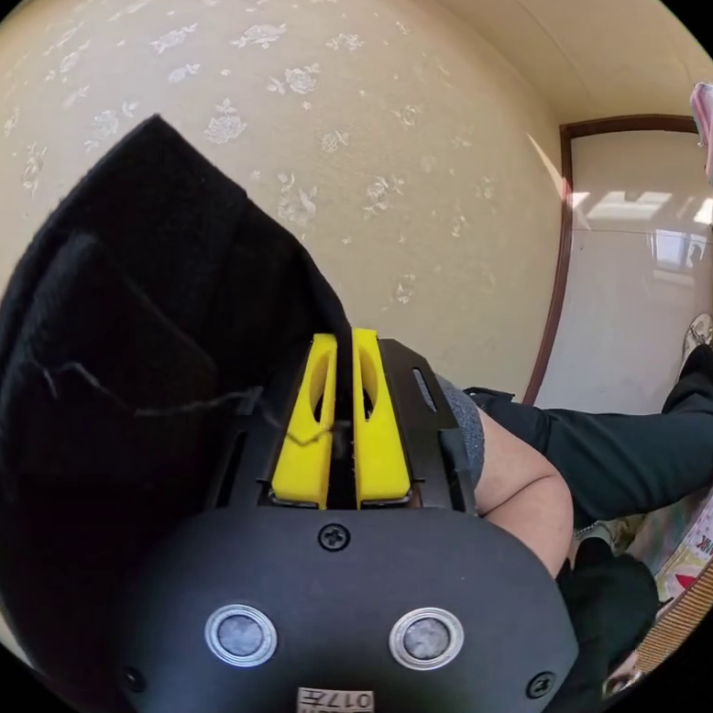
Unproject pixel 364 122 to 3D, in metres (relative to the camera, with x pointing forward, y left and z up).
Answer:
(0.460, -0.025, 0.554)

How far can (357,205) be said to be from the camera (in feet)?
1.732

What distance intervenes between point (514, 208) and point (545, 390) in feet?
3.501

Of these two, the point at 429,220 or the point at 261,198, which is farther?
the point at 429,220

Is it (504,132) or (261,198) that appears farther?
(504,132)

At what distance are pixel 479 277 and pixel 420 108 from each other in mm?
555

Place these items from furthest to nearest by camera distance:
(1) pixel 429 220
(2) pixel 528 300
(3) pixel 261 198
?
(2) pixel 528 300 → (1) pixel 429 220 → (3) pixel 261 198

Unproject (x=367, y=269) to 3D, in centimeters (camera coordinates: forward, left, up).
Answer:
(59.2, -2.8, 20.5)

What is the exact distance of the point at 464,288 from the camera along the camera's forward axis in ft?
2.486

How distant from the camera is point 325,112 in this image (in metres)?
0.416

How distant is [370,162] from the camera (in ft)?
1.651

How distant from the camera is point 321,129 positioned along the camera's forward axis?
430mm

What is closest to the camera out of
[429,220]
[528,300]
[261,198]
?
[261,198]

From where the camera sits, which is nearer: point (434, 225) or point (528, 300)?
point (434, 225)

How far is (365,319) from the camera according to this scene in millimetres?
635

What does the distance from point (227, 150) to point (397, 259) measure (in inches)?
18.32

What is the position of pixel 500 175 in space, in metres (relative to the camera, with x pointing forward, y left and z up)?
(0.695, -0.523, 0.626)

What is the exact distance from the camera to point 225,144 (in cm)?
36.3

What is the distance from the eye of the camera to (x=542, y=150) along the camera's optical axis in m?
0.767

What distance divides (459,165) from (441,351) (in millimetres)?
583

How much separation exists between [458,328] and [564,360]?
938 millimetres

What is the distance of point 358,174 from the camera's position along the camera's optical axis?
19.78 inches

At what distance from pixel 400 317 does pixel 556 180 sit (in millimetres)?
1179
